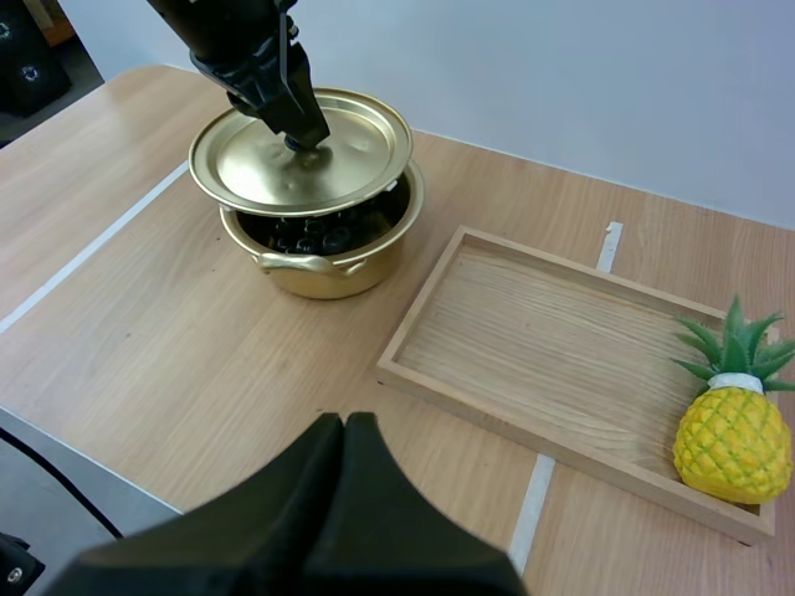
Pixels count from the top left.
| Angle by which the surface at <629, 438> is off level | 1° |
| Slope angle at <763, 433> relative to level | 2° |
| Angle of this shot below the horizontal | 53° |
